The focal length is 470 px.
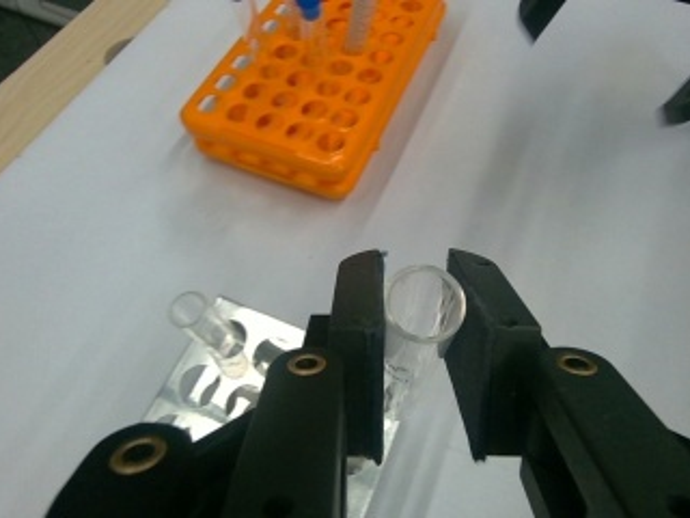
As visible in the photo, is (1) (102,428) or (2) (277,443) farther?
(1) (102,428)

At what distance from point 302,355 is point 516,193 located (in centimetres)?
30.2

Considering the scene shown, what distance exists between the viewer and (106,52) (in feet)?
1.494

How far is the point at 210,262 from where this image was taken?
31.9cm

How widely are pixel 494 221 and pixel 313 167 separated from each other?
13.3cm

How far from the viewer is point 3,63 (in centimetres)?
143.3

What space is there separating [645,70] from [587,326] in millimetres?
258

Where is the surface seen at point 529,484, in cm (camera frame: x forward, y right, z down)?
(7.2, 2.9, 3.6)

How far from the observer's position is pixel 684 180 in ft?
1.113

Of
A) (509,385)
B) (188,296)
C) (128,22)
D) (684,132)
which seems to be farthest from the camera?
(128,22)

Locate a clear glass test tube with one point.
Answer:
(425, 309)

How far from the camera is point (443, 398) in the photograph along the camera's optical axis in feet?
0.891

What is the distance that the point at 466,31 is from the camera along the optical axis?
422 millimetres

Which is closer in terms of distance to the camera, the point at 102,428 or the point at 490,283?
the point at 490,283

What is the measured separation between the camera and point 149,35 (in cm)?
43.2

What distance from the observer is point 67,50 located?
459mm

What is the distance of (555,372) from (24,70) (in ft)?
1.758

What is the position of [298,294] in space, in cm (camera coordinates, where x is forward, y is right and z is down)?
(30.6, -3.0, 2.3)
